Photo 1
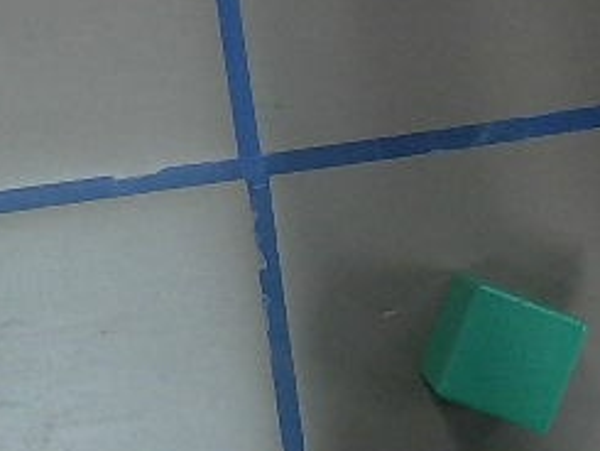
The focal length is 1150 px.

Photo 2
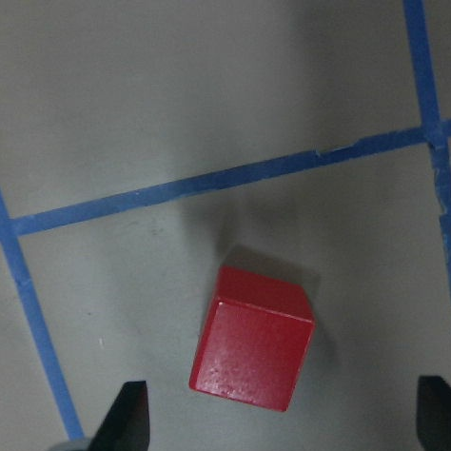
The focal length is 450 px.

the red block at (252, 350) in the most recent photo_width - 51 mm
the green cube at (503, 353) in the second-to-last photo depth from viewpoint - 464 mm
